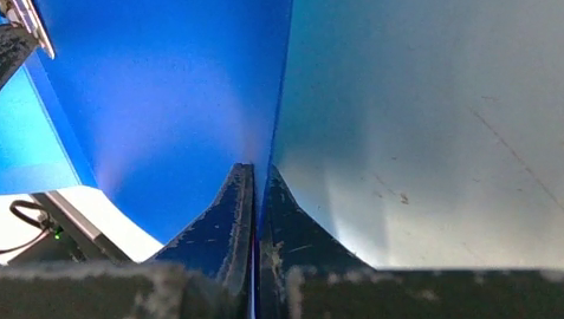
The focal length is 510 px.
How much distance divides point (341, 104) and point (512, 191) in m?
0.039

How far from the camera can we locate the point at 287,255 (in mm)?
82

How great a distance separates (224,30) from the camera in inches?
5.46

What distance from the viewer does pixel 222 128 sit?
16.9 cm

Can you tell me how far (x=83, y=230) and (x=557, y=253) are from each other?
0.448m

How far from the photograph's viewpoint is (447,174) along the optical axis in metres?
0.103

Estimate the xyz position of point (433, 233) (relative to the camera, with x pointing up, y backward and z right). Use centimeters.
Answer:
(-1.6, -11.6, 3.3)

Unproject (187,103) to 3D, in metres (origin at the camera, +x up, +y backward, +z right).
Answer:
(0.020, -0.177, -0.033)

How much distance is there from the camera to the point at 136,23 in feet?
0.562

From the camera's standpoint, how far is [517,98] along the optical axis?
8.2 cm

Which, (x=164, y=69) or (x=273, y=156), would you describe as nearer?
(x=273, y=156)

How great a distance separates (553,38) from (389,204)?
0.058 m

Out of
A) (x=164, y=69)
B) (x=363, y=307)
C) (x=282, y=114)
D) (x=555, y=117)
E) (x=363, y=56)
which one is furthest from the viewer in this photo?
(x=164, y=69)

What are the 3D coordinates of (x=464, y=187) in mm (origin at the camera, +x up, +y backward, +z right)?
(-5, -101, 35)

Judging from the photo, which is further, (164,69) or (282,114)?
(164,69)

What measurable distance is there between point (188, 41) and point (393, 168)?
78mm

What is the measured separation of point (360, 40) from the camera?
9.9cm

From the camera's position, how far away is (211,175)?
0.195 meters

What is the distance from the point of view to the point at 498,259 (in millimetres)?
106

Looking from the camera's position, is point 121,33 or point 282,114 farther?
point 121,33

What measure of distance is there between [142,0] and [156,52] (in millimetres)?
19

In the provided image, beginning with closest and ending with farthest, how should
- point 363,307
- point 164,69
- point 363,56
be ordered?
point 363,307
point 363,56
point 164,69

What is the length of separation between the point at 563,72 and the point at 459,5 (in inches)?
0.71
